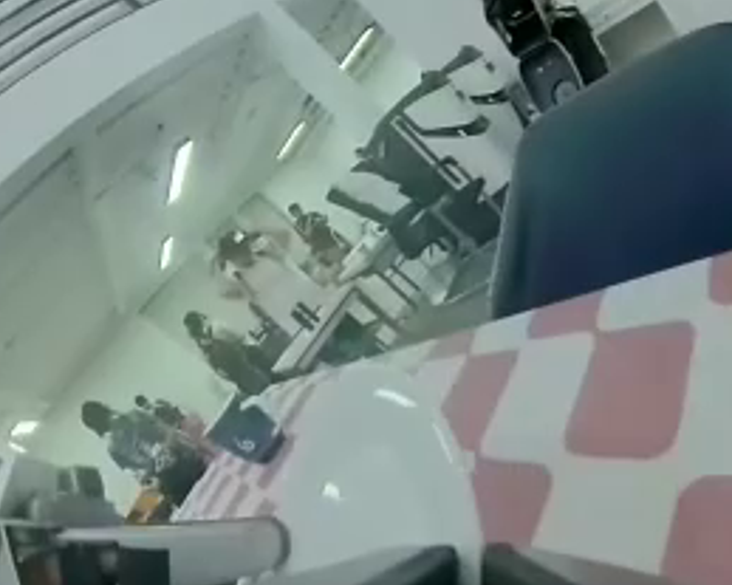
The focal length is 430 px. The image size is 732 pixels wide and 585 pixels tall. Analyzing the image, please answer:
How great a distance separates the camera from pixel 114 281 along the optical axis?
15.004ft

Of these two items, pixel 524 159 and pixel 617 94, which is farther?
pixel 524 159

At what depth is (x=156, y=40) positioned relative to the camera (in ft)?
8.559

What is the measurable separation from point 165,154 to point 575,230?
457.5cm

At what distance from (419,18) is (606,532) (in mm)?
3717

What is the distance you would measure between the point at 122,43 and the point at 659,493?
336.1 centimetres

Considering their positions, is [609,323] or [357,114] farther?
[357,114]

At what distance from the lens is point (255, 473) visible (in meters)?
0.590

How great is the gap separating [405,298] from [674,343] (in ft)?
9.980

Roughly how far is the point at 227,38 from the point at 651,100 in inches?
134.13

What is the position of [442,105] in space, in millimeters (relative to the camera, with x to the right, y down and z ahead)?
(436, -1166, 2547)

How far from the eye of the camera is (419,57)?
3.317 meters

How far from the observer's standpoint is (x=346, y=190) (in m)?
2.437

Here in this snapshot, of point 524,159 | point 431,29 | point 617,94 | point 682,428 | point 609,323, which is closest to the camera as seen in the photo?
point 682,428

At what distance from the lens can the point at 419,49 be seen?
10.742 ft

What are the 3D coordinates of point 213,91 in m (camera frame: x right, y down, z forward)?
(-1.475, -1.875, 3.935)

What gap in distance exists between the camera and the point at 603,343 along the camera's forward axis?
22.4 centimetres

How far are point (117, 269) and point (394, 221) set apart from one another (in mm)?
3672

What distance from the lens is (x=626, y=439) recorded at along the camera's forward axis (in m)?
0.164

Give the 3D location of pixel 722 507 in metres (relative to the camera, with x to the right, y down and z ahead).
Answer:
(0.124, 0.076, 0.106)

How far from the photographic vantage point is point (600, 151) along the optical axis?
0.341m

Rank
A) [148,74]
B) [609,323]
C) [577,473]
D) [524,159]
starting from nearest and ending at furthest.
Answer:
[577,473] → [609,323] → [524,159] → [148,74]

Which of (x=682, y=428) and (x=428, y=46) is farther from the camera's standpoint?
(x=428, y=46)
